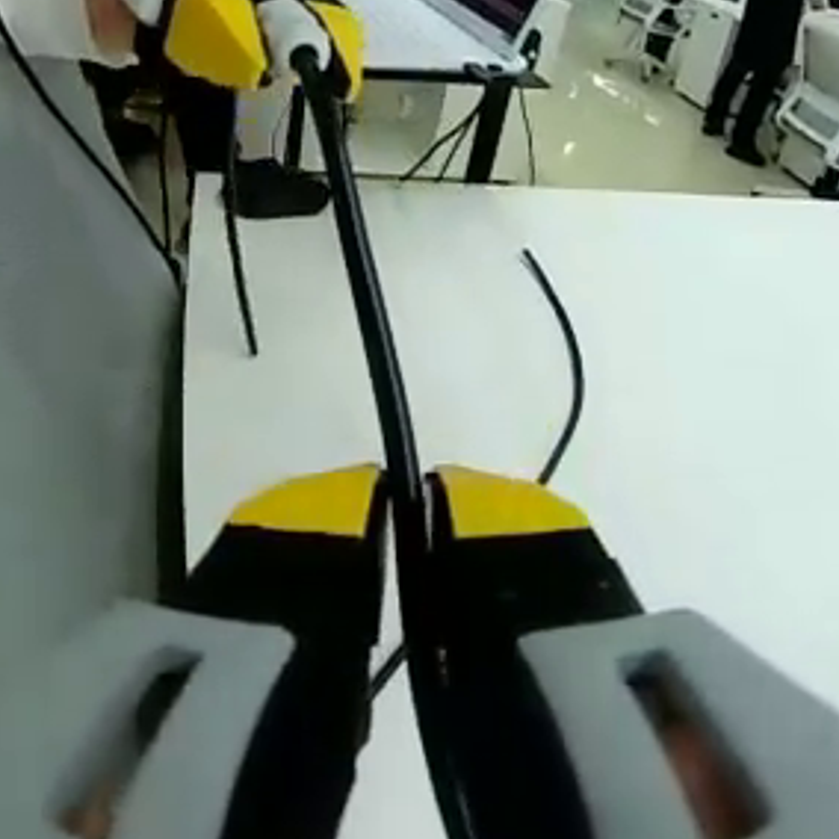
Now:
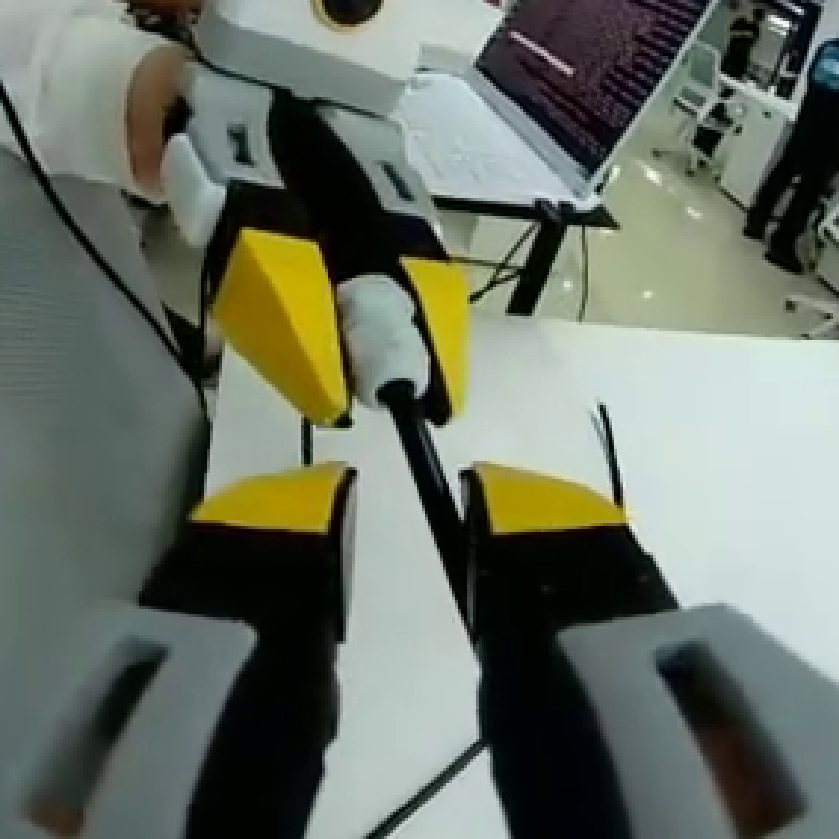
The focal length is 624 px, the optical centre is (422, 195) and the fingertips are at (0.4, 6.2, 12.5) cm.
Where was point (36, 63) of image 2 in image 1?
out of view
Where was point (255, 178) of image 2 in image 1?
out of view
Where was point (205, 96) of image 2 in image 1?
out of view
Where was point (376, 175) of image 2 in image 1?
out of view
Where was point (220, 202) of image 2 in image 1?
out of view
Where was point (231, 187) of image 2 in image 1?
out of view
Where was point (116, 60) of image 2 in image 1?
out of view
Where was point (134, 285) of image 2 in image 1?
[104, 158]
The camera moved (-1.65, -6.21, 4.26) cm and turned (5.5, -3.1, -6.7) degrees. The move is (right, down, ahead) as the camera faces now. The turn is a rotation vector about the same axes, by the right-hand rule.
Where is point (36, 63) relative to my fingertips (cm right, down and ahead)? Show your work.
Match in image 1: out of view, so can't triangulate
Depth by eye ≈ 23.2 cm
Right of the camera ≈ -17.0 cm
Down from the camera ≈ -5.8 cm
From the fingertips = (right, down, depth) − fingertips = (-17.0, -5.8, 23.2) − (0.4, 6.2, 12.5) = (-17.4, -12.0, 10.7) cm
If I closed now, would that point be between the fingertips? no
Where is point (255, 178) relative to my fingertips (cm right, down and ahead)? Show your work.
Match in image 1: out of view, so can't triangulate
Depth by eye ≈ 16.0 cm
Right of the camera = (x − centre x) × depth ÷ focal length = (255 − 422) × 16.0 ÷ 624 = -4.3 cm
Down from the camera = (y − centre y) × depth ÷ focal length = (178 − 195) × 16.0 ÷ 624 = -0.4 cm
From the fingertips = (right, down, depth) − fingertips = (-4.3, -0.4, 16.0) − (0.4, 6.2, 12.5) = (-4.7, -6.6, 3.5) cm
If I closed now, would that point be between the fingertips? no
